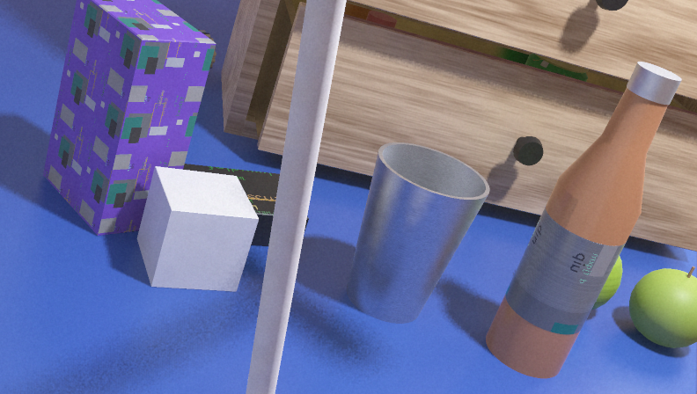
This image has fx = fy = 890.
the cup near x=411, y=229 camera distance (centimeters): 61
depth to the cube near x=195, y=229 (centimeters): 59
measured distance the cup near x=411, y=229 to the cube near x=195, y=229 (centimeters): 14
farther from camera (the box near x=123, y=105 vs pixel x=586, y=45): pixel x=586, y=45
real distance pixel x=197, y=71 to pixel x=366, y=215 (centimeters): 15
